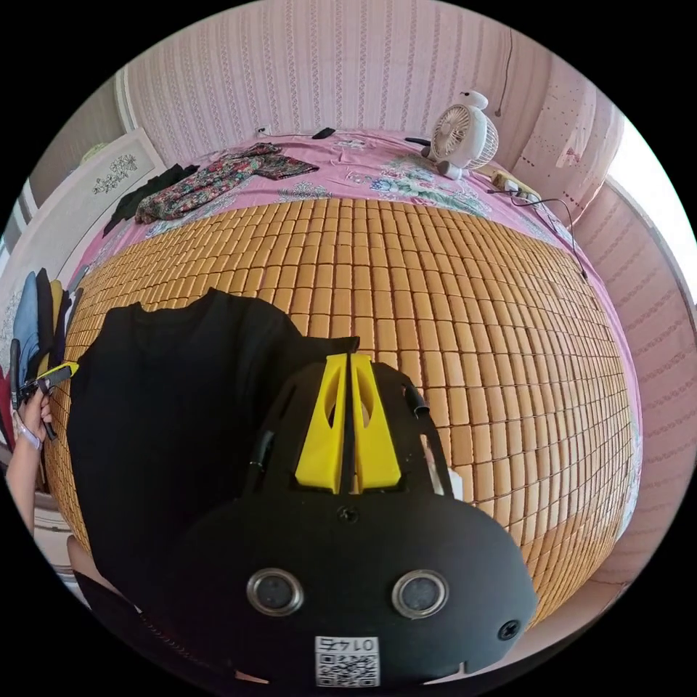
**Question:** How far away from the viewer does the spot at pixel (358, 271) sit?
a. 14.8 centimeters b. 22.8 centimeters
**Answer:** b.

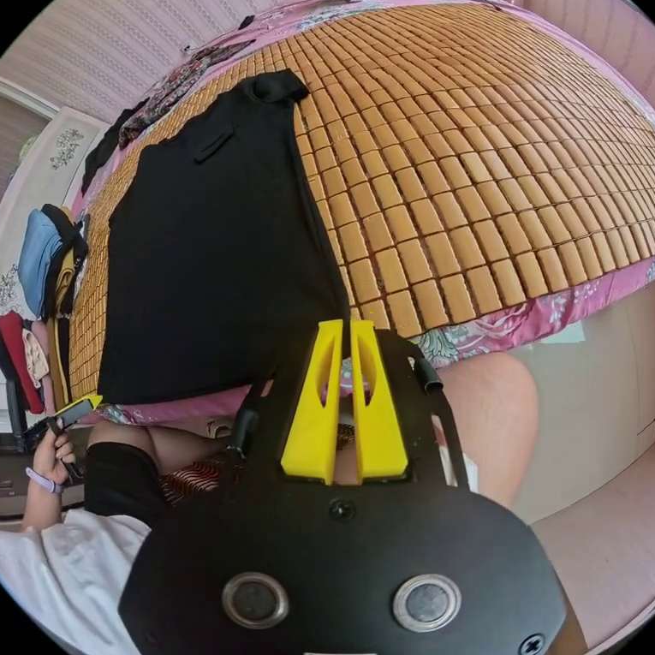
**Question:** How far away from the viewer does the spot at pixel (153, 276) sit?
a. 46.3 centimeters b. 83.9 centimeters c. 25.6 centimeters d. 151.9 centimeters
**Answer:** c.

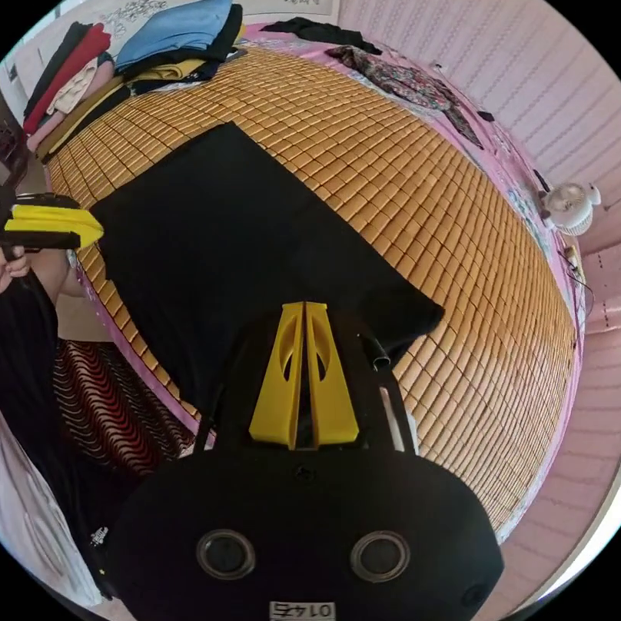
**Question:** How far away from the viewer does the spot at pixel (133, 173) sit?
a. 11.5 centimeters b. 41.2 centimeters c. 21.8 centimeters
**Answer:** c.

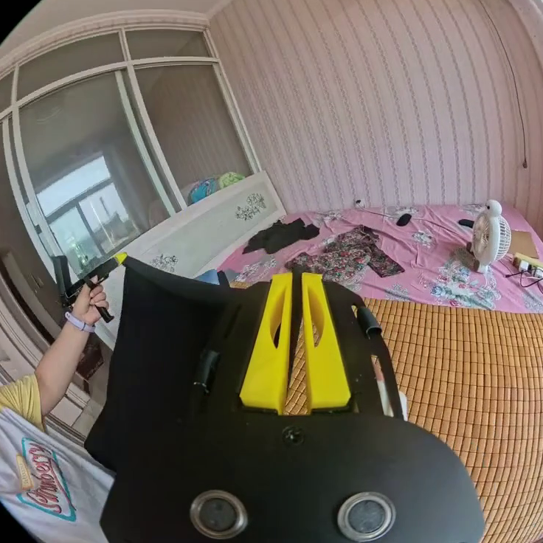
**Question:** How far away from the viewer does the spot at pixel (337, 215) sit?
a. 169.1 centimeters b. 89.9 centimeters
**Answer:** a.

